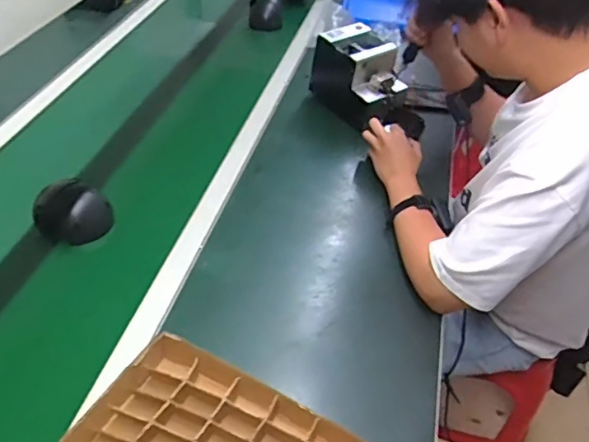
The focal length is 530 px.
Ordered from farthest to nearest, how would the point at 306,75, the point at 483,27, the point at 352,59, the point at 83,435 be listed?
the point at 306,75
the point at 352,59
the point at 483,27
the point at 83,435

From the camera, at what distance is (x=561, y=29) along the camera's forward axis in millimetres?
723

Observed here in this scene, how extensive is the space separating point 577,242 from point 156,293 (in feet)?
2.091

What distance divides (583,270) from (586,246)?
6.9cm

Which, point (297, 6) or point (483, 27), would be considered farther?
point (297, 6)

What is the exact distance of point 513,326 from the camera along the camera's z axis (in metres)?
0.978

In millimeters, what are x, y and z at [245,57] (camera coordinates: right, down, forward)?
(-130, -439, 1432)

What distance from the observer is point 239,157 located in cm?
105.8

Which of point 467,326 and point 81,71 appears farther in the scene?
point 81,71

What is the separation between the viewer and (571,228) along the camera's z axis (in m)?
0.699

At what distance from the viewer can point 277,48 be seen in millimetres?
1499

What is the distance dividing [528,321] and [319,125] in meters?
0.584

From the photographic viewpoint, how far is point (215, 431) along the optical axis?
0.624 metres

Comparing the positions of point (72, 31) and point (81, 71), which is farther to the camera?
point (72, 31)

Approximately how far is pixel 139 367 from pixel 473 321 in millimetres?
606

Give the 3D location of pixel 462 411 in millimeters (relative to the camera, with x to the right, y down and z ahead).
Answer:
(467, 530, 1484)

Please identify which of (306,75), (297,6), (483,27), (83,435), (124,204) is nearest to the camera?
(83,435)

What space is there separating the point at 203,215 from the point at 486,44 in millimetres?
537

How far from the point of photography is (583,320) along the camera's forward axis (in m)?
0.939

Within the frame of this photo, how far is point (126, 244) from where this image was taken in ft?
3.091

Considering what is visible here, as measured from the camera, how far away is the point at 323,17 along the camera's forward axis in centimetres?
148.8

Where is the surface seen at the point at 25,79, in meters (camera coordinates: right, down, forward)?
(-0.687, -0.360, 1.361)

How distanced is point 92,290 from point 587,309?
2.775 ft
